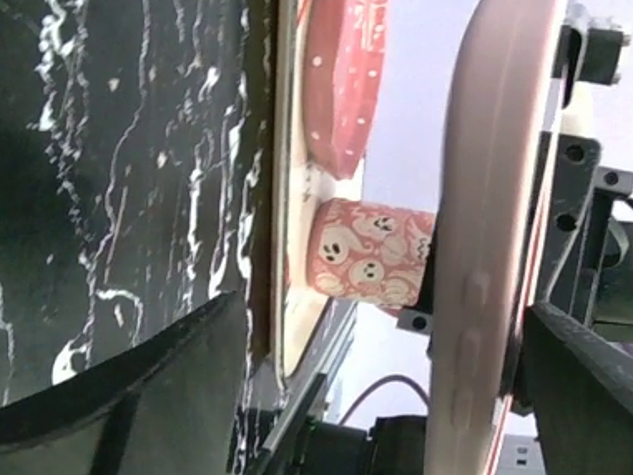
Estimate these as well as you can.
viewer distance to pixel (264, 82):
38.0 centimetres
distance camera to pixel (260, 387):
47.7 centimetres
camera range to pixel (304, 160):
48.7 centimetres
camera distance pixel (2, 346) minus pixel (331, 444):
-38.7 centimetres
